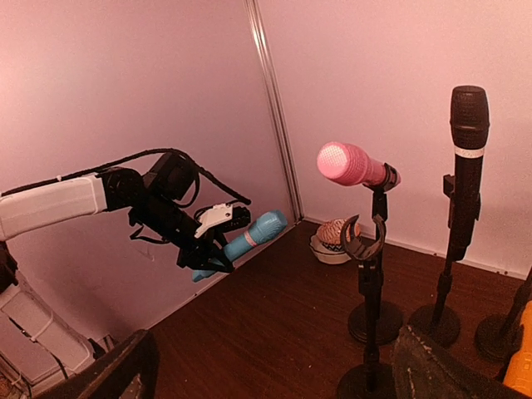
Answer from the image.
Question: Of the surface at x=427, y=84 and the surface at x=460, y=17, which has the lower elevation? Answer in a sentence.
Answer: It's the surface at x=427, y=84.

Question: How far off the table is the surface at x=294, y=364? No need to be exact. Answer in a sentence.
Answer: Its height is 0.00 metres.

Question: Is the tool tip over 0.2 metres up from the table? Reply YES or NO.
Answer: YES

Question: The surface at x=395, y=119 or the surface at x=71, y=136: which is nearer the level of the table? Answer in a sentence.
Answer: The surface at x=395, y=119 is lower.

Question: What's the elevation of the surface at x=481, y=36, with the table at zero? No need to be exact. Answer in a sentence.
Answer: It's 0.52 metres up.

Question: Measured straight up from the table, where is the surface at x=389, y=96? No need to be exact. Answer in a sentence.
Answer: Its height is 0.39 metres.

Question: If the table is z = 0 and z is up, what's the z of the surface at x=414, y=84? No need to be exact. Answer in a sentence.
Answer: It's 0.42 metres up.

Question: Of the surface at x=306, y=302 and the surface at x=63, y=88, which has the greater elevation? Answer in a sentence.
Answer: The surface at x=63, y=88 is higher.

